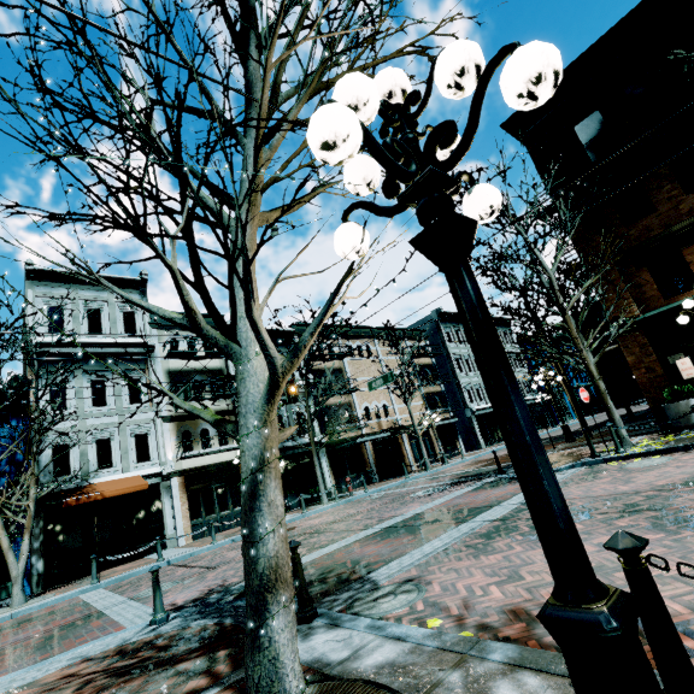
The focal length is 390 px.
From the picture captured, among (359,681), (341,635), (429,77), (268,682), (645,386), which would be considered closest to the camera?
(429,77)

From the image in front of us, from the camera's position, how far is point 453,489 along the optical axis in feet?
44.9

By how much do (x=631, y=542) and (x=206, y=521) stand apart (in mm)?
20533

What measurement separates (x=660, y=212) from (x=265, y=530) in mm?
17070

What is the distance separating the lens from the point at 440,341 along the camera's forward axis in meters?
37.9

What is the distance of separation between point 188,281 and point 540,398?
4179cm

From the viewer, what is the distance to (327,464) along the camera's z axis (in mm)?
24338

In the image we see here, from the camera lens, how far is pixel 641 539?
2064 millimetres

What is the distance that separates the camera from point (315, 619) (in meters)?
4.43

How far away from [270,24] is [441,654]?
6.54 m

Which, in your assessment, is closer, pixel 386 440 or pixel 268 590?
pixel 268 590

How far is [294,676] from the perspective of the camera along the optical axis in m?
2.35

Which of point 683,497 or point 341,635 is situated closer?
point 341,635

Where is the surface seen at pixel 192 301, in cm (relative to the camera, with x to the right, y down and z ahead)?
(-118, -34, 291)

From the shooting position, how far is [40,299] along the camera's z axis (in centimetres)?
1836

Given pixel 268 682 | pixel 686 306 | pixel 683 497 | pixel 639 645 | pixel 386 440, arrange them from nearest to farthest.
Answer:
pixel 639 645, pixel 268 682, pixel 683 497, pixel 686 306, pixel 386 440

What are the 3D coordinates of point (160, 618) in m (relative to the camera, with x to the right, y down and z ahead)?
(-3.11, 4.53, 6.31)

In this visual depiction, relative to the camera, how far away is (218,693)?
134 inches

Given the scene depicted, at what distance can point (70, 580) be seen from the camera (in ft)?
49.5

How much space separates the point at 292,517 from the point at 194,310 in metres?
16.5

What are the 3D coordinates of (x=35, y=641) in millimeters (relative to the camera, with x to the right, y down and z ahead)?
(-6111, 5781, 7372)

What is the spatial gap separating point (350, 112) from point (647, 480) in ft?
30.3
